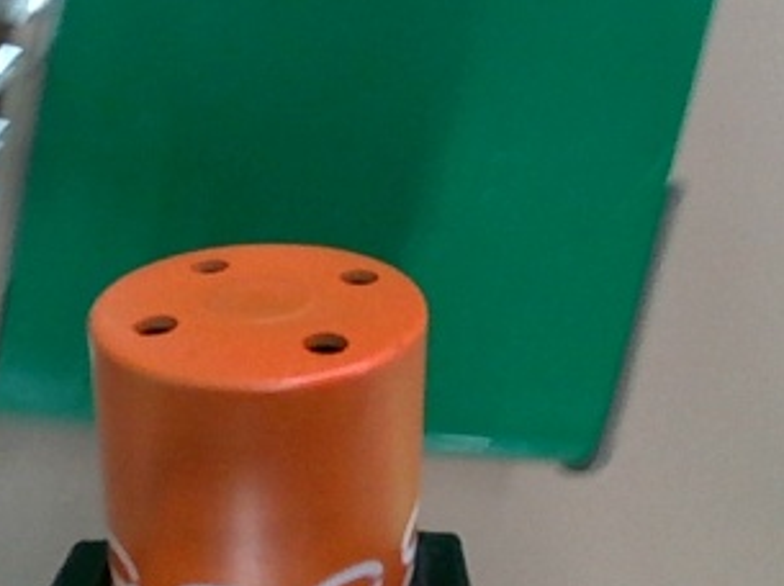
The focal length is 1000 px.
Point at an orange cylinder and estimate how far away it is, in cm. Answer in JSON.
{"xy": [255, 368], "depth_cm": 11.9}
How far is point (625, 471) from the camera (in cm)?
34.8
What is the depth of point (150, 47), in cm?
20.2
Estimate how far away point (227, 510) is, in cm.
12.0
